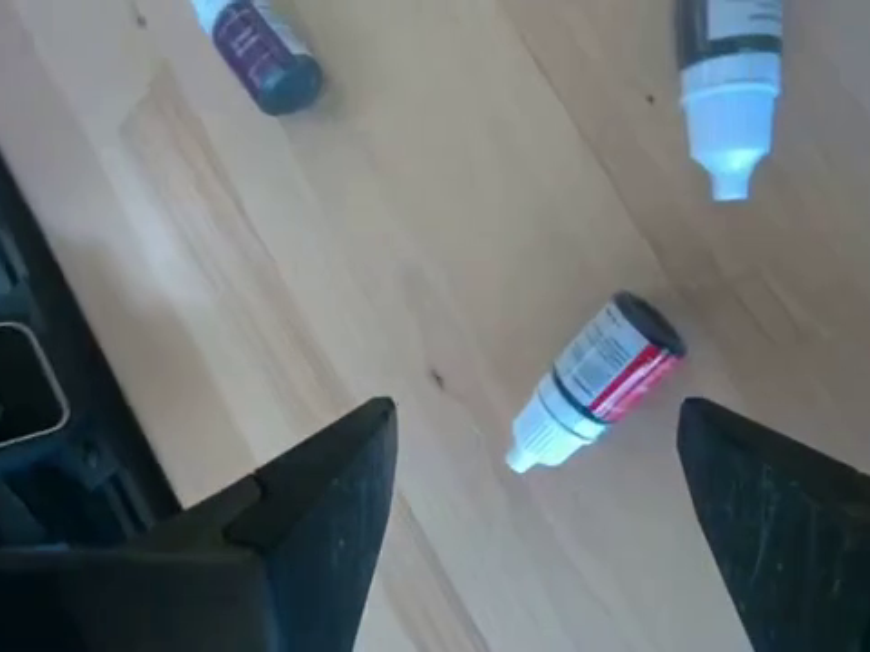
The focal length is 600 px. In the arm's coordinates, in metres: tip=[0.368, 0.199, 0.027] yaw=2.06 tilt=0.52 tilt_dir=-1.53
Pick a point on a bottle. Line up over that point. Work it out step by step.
Bottle: at (729, 29)
Going straight down, the gripper lands at: (580, 405)
Gap right in the image ≈ 0.025 m
Gap up in the image ≈ 0.068 m
Image right, in the arm's axes = (cos(yaw), sin(yaw)) = (cos(2.06), sin(2.06)) = (-0.470, 0.883)
Image up, in the arm's axes = (-sin(yaw), cos(yaw)) = (-0.883, -0.470)
Move = gap right · image right + gap up · image up = 0.025 · (-0.470, 0.883) + 0.068 · (-0.883, -0.470) = (-0.072, -0.010) m
Target = tip + move = (0.368, 0.199) + (-0.072, -0.010) = (0.296, 0.189) m
Distance to move = √((-0.072)² + (-0.010)²) = 0.073 m
Lined up to begin with (within 0.02 m)? 0.073 ≥ 0.02, so no
